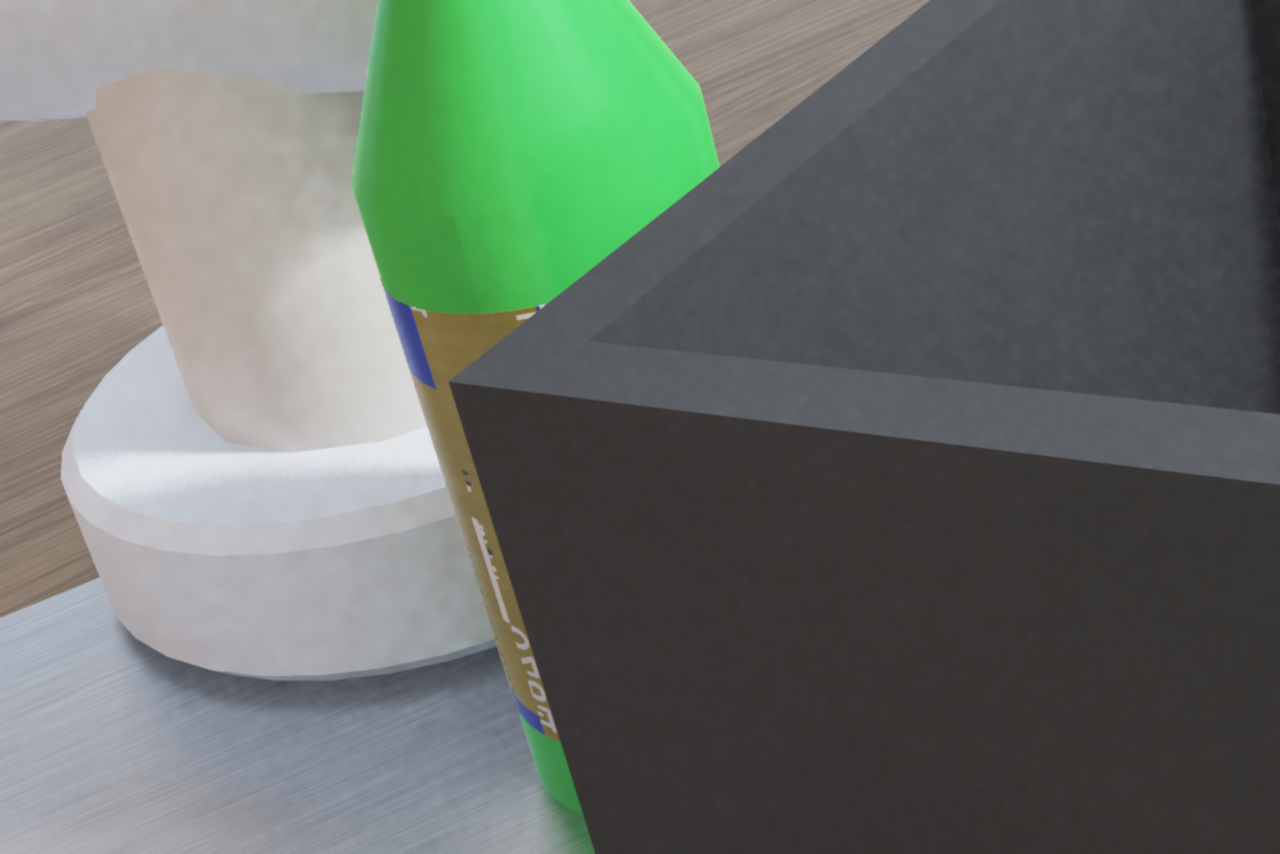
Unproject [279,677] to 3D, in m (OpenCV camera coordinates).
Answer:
(-0.068, 0.047, 0.461)

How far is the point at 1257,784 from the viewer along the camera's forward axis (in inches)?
9.34

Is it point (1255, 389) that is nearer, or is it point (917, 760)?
point (917, 760)

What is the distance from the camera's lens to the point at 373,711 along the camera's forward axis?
447 mm

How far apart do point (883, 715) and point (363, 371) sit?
212mm

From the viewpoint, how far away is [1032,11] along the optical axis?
351mm

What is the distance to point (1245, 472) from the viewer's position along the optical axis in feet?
0.724

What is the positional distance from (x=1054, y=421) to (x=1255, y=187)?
0.644ft

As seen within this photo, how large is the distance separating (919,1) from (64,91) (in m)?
0.333

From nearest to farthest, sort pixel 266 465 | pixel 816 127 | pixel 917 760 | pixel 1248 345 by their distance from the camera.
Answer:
pixel 917 760
pixel 816 127
pixel 1248 345
pixel 266 465

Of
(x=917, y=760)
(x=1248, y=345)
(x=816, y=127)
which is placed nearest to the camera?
(x=917, y=760)

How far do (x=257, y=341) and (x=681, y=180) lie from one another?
0.420 feet

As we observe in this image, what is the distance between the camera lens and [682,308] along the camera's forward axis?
0.291 metres

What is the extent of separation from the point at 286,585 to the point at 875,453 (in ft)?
0.727

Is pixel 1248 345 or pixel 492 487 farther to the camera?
pixel 1248 345

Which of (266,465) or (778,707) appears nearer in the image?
(778,707)

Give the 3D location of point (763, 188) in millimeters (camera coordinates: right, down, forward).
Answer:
(15, -30, 304)

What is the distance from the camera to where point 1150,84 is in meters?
0.382

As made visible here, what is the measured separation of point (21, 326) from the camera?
661 millimetres

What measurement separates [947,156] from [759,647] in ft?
0.311

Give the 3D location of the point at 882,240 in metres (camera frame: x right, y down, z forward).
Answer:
(0.032, -0.025, 0.325)

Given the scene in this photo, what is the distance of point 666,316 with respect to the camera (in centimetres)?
28.9

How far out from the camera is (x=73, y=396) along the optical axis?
24.06 inches
